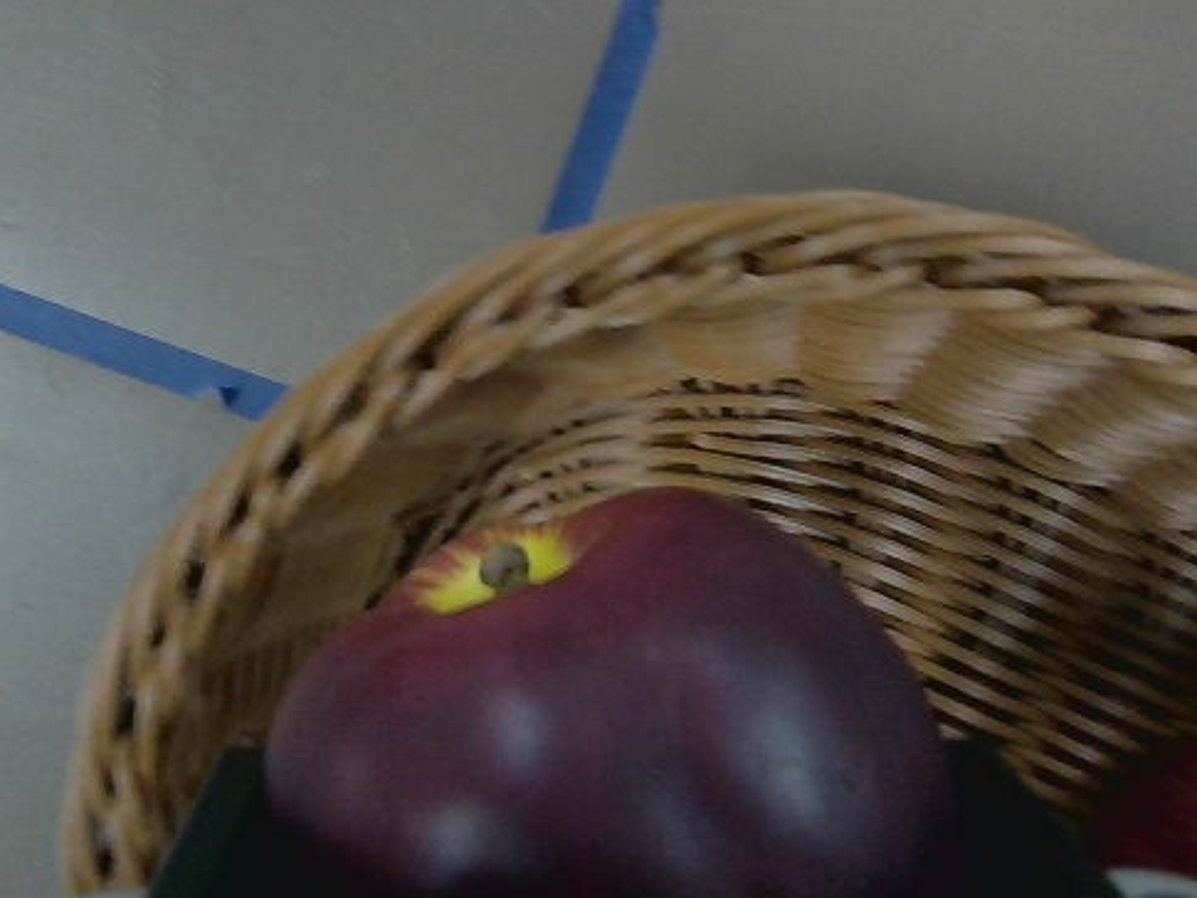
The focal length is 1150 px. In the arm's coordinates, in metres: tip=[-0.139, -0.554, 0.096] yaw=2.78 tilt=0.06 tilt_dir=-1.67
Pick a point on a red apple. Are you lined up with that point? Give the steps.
Red apple: pixel (620, 729)
Spot straight below the gripper: (598, 781)
Offset right in the image ≈ 0.002 m
Offset up in the image ≈ 0.021 m
Image right, in the arm's axes = (cos(yaw), sin(yaw)) = (cos(2.78), sin(2.78)) = (-0.935, 0.354)
Image up, in the arm's axes = (-sin(yaw), cos(yaw)) = (-0.354, -0.935)
Move = offset right × image right + offset up × image up = 0.002 × (-0.935, 0.354) + 0.021 × (-0.354, -0.935) = (-0.009, -0.019) m
Goal = tip + move = (-0.139, -0.554) + (-0.009, -0.019) = (-0.148, -0.573) m
Distance to move = √((-0.009)² + (-0.019)²) = 0.021 m
Lined up (within 0.02 m)? 0.021 ≥ 0.02, so no
